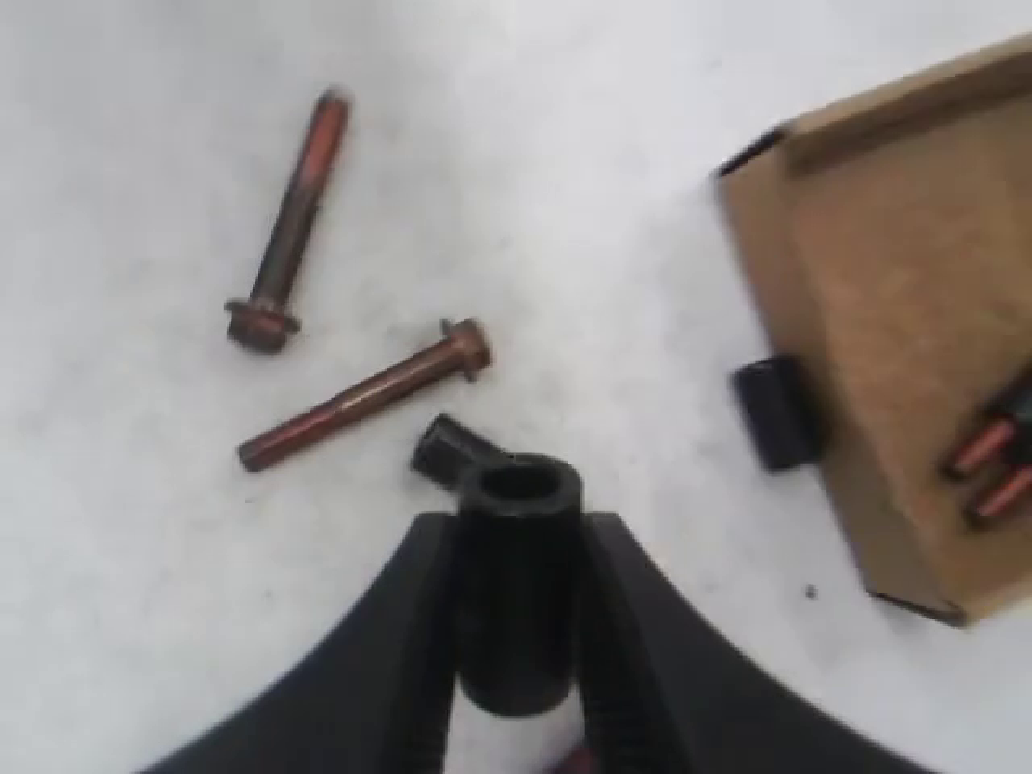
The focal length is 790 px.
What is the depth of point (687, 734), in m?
0.07
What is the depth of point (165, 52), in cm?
21.9
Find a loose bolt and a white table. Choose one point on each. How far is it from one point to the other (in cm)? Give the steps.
Loose bolt: pixel (365, 394), depth: about 21.9 cm
White table: pixel (129, 532), depth: about 21.3 cm
Gap in the image plane: about 7.2 cm
Depth gap = 21.9 - 21.3 = 0.6 cm
Distance = sqrt(gap in the image plane^2 + depth gap^2) = sqrt(7.2^2 + 0.6^2) = 7.2 cm
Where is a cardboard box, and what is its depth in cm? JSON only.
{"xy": [873, 291], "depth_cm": 26.7}
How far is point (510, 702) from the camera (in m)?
0.11
